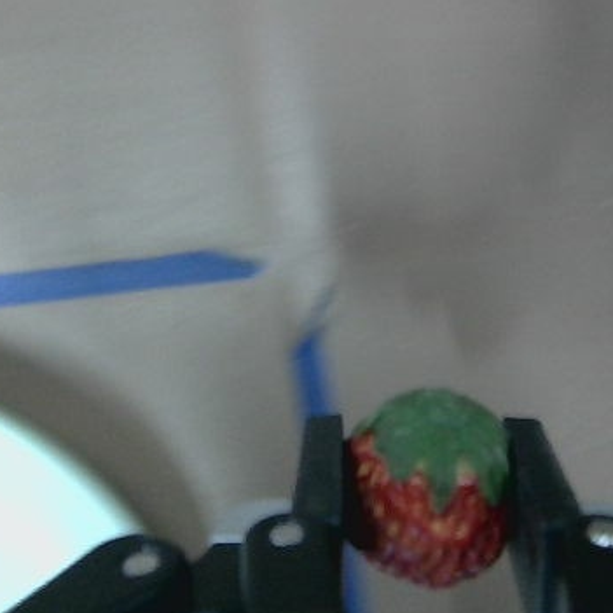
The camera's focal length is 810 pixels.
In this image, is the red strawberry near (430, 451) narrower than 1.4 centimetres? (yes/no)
no
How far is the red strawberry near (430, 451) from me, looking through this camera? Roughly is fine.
14 centimetres
